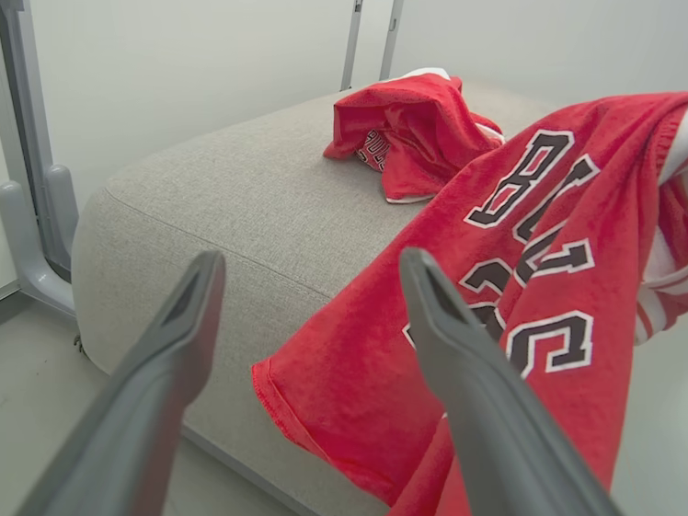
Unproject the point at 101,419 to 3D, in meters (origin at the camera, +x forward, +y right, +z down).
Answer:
(0.065, -0.035, 0.024)

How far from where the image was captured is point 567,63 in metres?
1.136

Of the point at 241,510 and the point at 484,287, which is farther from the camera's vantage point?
the point at 241,510

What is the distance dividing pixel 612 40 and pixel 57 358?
4.448 feet

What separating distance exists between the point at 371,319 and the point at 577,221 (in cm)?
14.4

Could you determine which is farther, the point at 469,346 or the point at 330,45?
the point at 330,45

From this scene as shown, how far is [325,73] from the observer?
1.338m

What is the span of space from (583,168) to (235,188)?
332 mm

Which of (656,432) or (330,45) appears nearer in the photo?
(656,432)

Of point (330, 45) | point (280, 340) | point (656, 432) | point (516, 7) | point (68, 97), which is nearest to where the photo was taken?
point (280, 340)

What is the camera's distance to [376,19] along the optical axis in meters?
1.354

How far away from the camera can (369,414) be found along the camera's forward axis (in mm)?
295

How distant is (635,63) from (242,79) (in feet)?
3.121

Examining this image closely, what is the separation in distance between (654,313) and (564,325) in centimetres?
5.3

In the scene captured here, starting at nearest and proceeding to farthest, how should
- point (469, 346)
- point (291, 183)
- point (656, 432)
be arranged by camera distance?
1. point (469, 346)
2. point (291, 183)
3. point (656, 432)

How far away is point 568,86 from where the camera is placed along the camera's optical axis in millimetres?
1162

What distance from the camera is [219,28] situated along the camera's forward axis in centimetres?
87.8

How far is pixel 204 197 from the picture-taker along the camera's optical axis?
1.426 ft

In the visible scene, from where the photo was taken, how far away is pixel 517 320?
18.3 centimetres

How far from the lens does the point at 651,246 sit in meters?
0.183

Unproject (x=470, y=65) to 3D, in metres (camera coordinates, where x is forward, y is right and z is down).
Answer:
(1.256, 0.362, -0.550)

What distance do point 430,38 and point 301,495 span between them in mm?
1243

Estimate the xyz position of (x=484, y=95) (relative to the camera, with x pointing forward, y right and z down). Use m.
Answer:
(0.916, 0.291, -0.338)
